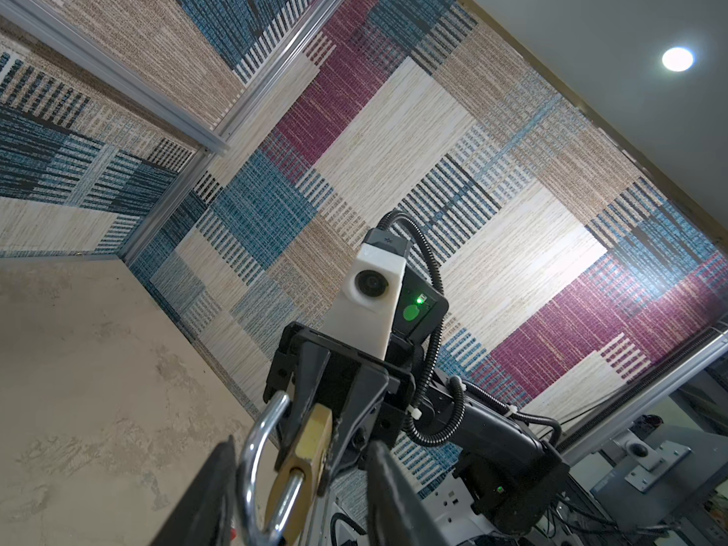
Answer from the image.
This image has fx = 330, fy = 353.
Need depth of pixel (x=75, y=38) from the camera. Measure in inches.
I'd estimate 12.9 in.
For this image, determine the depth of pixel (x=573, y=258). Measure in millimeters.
It's 779 mm away.
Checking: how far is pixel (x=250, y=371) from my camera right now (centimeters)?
Close to 82.1 cm.
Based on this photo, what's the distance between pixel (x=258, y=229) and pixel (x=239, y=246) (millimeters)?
roughly 67 mm
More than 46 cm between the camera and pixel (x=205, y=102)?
yes
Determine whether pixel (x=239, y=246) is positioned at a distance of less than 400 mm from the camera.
no
